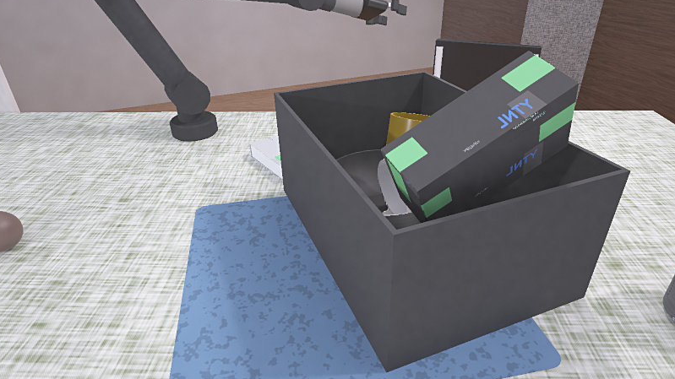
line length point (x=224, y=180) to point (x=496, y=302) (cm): 51
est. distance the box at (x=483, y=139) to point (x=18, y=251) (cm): 63
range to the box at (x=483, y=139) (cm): 37
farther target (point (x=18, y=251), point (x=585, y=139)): point (x=585, y=139)
